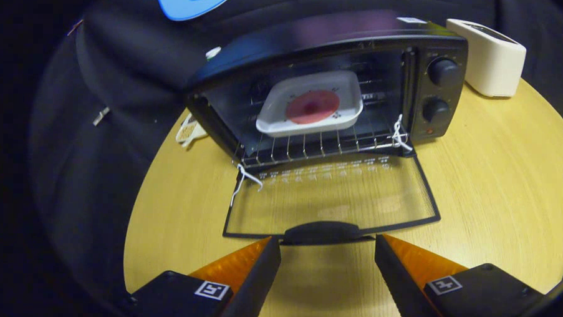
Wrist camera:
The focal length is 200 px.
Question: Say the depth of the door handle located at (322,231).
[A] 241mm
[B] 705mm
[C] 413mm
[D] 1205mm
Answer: [A] 241mm

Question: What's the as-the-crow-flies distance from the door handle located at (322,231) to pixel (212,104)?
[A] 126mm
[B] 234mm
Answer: [B] 234mm

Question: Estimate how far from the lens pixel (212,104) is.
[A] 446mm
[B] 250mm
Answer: [B] 250mm

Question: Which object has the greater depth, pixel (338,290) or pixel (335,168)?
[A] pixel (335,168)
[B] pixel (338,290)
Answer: [A] pixel (335,168)

